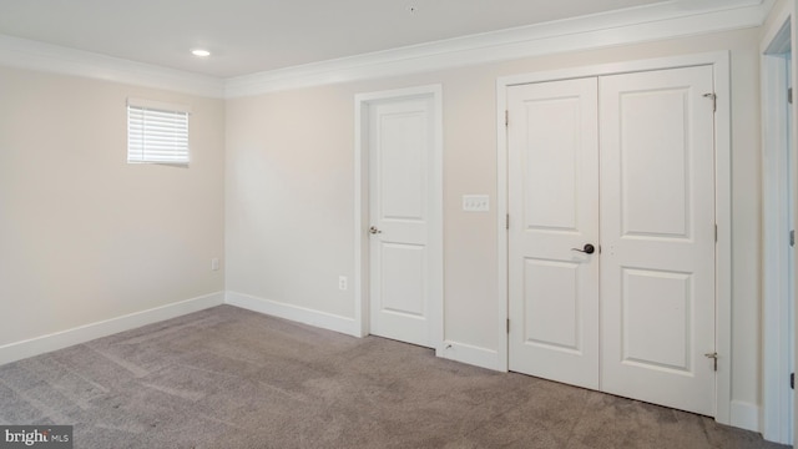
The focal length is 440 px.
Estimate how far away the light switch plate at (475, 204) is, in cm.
324.4
